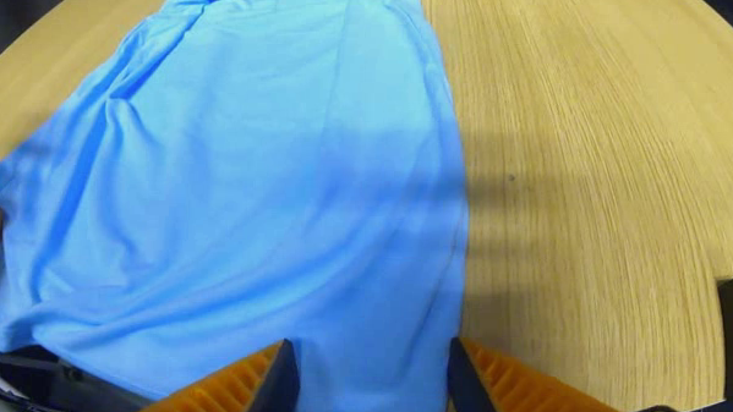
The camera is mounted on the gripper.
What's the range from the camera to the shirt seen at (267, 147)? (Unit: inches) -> 8.0 inches
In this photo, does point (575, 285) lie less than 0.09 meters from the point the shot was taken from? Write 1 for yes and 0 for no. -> 0
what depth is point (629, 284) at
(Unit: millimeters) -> 141 millimeters
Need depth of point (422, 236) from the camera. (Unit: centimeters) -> 16.2 centimeters
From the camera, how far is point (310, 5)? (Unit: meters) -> 0.293 meters
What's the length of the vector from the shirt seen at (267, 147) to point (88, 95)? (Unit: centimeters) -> 18.2 centimeters
